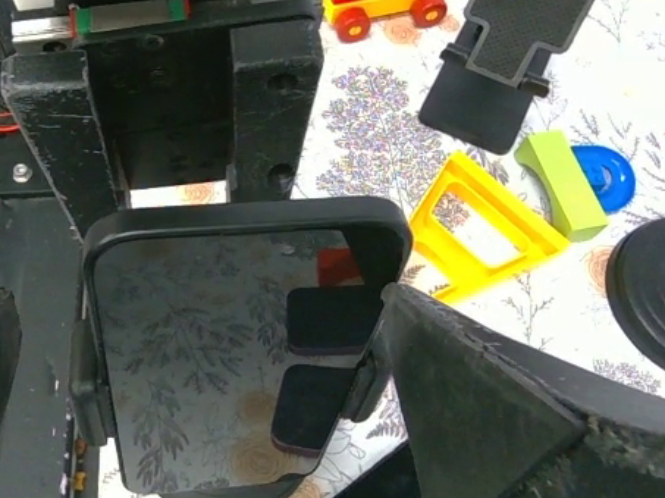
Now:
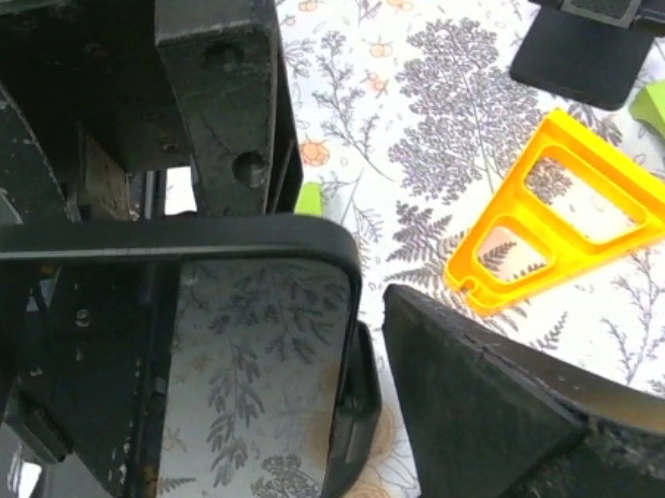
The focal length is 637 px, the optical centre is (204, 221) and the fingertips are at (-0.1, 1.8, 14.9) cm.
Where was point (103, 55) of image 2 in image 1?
[163, 80]
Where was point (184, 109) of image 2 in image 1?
[238, 126]
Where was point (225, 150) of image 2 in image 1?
[263, 161]
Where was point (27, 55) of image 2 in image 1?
[104, 77]
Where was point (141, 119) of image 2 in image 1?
[167, 138]
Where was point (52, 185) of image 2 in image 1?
[109, 192]
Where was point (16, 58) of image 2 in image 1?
[99, 79]
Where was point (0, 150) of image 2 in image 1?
[70, 159]
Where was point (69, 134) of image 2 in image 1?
[111, 149]
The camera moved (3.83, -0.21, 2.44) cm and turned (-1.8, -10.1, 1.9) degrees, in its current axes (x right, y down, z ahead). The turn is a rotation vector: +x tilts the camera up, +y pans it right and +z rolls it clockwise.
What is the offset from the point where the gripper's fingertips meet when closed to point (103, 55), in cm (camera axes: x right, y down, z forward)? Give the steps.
In image 1: (163, 80)
Lens distortion: small
Without the rotation = (163, 80) rotated by (1.8, 10.1, -1.9) degrees = (271, 58)
Disparity in x = 271 − 103 = 168 px
Pixels from centre = 271 − 204 = 67 px
Depth = (focal length × move right − pixels from centre × move ahead) / disparity = (637 × 3.83 − 67 × 2.44) / 168 = (2439.71 − 163.48) / 168 = 2276.23 / 168 = 13.5 cm
Right of the camera = (x − centre x) × depth / focal length = (103 − 204) × 13.5 / 637 = -2.1 cm
Down from the camera = (y − centre y) × depth / focal length = (55 − 221) × 13.5 / 637 = -3.5 cm
From the fingertips = (right, down, depth) − fingertips = (-2.1, -3.5, 13.5) − (-0.1, 1.8, 14.9) = (-2.0, -5.3, -1.4) cm
Would the fingertips close on that exact spot? no
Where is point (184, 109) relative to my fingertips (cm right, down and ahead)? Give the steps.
In image 1: (238, 126)
Lens distortion: small
Without the rotation = (238, 126) rotated by (1.8, 10.1, -1.9) degrees = (350, 100)
Disparity in x = 350 − 184 = 166 px
Pixels from centre = 350 − 204 = 146 px
Depth = (focal length × move right − pixels from centre × move ahead) / disparity = (637 × 3.83 − 146 × 2.44) / 166 = (2439.71 − 356.24) / 166 = 2083.47 / 166 = 12.6 cm
Right of the camera = (x − centre x) × depth / focal length = (184 − 204) × 12.6 / 637 = -0.4 cm
Down from the camera = (y − centre y) × depth / focal length = (109 − 221) × 12.6 / 637 = -2.2 cm
From the fingertips = (right, down, depth) − fingertips = (-0.4, -2.2, 12.6) − (-0.1, 1.8, 14.9) = (-0.3, -4.0, -2.3) cm
Would the fingertips close on that exact spot? no
